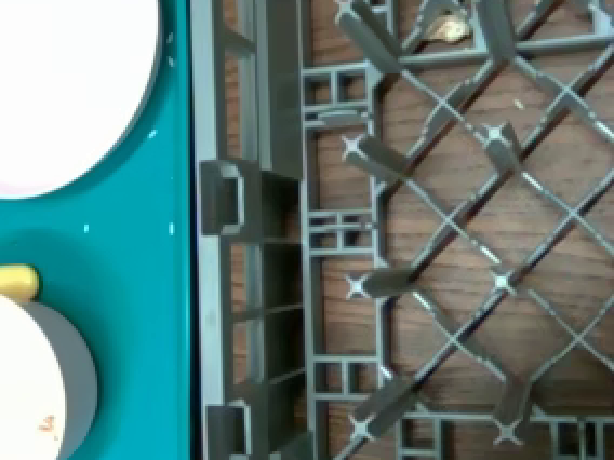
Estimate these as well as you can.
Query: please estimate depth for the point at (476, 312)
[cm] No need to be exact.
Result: 33
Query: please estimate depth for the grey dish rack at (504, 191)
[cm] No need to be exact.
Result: 33
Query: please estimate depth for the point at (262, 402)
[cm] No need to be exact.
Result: 30
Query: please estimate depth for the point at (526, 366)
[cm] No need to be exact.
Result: 32
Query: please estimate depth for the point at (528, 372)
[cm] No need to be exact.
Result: 32
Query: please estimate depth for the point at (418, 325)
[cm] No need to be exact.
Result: 34
